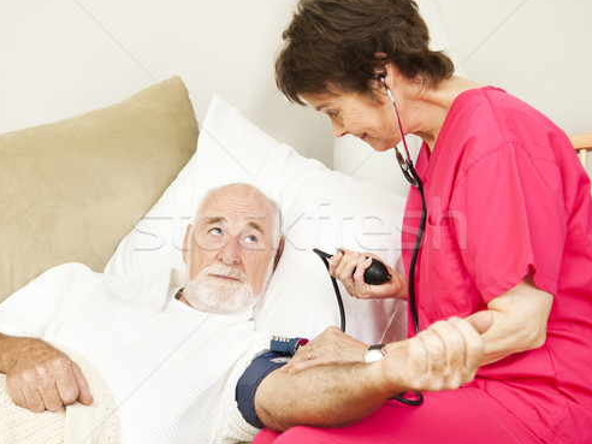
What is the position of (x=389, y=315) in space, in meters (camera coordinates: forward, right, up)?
(1.42, 0.22, -0.22)

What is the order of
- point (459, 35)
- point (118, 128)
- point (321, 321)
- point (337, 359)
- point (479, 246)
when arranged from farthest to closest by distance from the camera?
point (459, 35) > point (118, 128) > point (321, 321) > point (337, 359) > point (479, 246)

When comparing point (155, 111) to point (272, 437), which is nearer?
point (272, 437)

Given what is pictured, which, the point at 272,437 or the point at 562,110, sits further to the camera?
the point at 562,110

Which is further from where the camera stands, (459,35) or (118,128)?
(459,35)

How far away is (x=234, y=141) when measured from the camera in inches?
68.4

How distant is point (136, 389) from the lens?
3.72ft

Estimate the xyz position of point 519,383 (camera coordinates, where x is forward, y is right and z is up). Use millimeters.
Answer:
(961, 361, -261)

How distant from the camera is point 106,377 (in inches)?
45.3

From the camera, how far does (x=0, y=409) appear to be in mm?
1025

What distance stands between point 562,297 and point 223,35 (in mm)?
1481

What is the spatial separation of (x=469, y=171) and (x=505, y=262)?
16 cm

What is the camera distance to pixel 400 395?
2.99 ft

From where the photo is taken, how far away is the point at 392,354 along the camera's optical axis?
2.56 ft

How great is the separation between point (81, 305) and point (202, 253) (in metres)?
0.31

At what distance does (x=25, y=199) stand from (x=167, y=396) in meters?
0.64

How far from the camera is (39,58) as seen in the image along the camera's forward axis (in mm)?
1804

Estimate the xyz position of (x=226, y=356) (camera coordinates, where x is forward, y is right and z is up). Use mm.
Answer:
(1238, -143, -279)

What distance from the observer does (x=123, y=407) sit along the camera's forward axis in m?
1.10

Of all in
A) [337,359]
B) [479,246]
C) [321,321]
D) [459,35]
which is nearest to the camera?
[479,246]

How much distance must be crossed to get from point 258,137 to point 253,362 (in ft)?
2.55

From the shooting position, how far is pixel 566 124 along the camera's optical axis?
6.25 ft

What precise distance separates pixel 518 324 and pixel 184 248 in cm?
97
